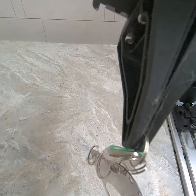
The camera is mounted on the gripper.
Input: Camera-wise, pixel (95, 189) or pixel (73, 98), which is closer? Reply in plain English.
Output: Comparing pixel (95, 189) with pixel (73, 98), the nearer to the camera is pixel (95, 189).
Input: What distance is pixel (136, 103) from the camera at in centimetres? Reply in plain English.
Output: From the look of it, pixel (136, 103) is 9.0 centimeters from the camera.
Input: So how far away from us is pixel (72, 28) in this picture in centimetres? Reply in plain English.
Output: The camera is separated from pixel (72, 28) by 67.5 centimeters.
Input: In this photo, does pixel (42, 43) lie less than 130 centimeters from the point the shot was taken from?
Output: yes
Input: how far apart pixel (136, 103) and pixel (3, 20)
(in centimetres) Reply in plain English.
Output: The actual distance between pixel (136, 103) and pixel (3, 20) is close to 74.7 centimeters.
